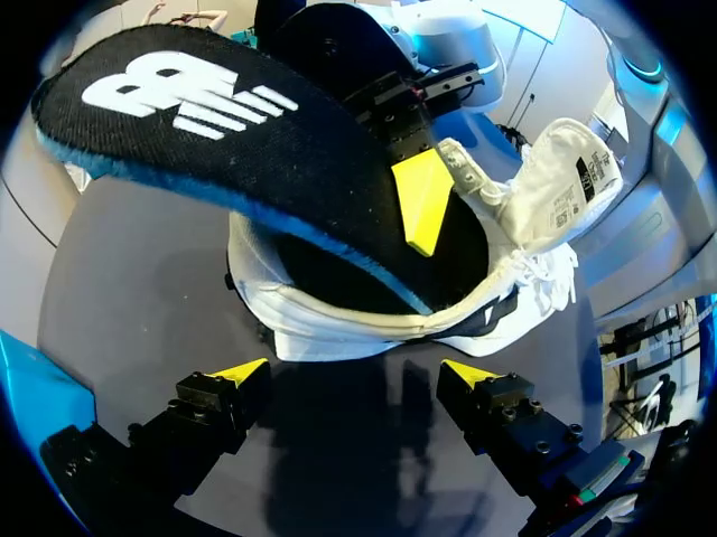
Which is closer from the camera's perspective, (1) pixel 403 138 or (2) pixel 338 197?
(2) pixel 338 197

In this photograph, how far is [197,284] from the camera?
18.2cm

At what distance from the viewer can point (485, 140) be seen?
335mm

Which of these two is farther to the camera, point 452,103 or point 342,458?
point 342,458

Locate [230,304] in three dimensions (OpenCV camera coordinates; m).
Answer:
(-0.106, 0.026, 0.178)

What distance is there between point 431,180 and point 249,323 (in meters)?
0.165

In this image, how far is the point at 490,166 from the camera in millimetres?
296

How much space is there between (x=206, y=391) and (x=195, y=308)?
0.145 metres

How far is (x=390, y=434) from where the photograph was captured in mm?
145

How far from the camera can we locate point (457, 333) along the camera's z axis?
145 millimetres

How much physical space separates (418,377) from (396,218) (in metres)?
0.134

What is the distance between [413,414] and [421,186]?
157 millimetres

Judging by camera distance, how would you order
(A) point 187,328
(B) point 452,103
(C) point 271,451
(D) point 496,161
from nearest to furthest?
(B) point 452,103
(C) point 271,451
(A) point 187,328
(D) point 496,161

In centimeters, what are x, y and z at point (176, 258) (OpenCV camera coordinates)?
(-18.4, -1.5, 19.1)

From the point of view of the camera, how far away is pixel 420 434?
0.146m

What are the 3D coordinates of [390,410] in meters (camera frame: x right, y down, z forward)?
(0.025, 0.101, 0.154)

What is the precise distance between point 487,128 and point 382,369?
491 millimetres

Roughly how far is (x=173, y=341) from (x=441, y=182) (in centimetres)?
23.0

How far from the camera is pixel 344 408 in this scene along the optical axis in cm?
15.2

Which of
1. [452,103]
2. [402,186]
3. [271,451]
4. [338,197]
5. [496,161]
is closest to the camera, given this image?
[338,197]

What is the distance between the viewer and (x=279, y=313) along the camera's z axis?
10.2cm

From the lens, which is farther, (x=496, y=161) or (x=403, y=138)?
(x=496, y=161)

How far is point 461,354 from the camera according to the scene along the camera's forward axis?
0.576ft
